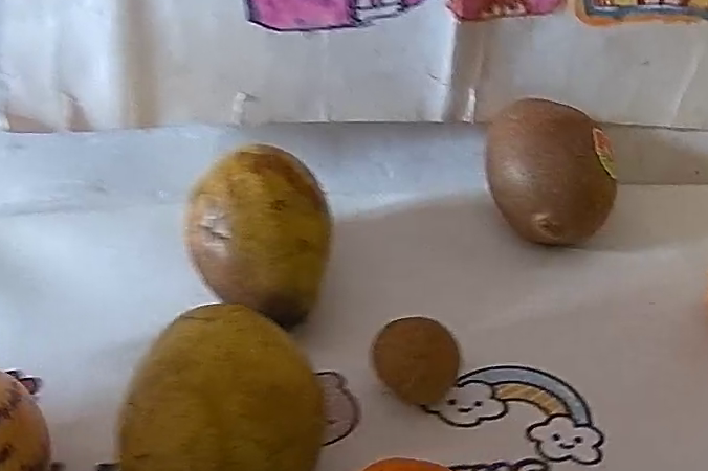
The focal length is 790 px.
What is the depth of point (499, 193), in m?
0.31
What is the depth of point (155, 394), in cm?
18.3
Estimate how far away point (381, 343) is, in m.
0.24
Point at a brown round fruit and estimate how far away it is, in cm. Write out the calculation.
Location: (549, 165)
Opposite edges: (485, 171), (613, 171)
Apparent size = 613 - 485 = 128 px
Actual size: about 5.1 cm
Distance = focal length * actual size / apparent size = 790 * 5.1 / 128 = 31.5 cm
